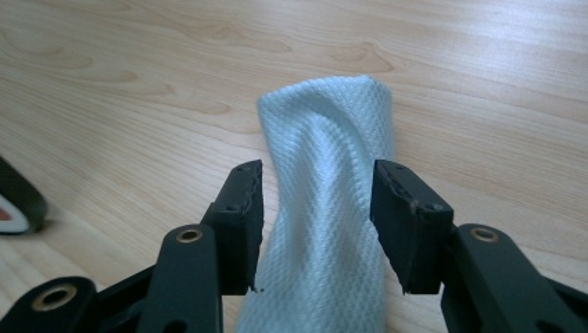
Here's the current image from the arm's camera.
<question>Estimate the true distance between the cloth at (x=326, y=229) and point (x=236, y=244).</question>
<answer>4.0 centimeters</answer>
<question>4.1 centimeters: is point (x=405, y=212) farther than that from the camera? Write 1 for yes and 0 for no.</question>
<answer>1</answer>
<question>Estimate the distance that separates point (x=151, y=21) and point (x=405, y=212).</question>
<answer>25.6 centimeters</answer>
<question>Assess if point (x=151, y=21) is at a larger distance from the camera than the cloth at (x=326, y=229). Write 1 for yes and 0 for no.</question>
<answer>1</answer>
<question>how much further back is point (x=264, y=58) compared to point (x=580, y=107)</question>
<answer>5.5 centimeters</answer>
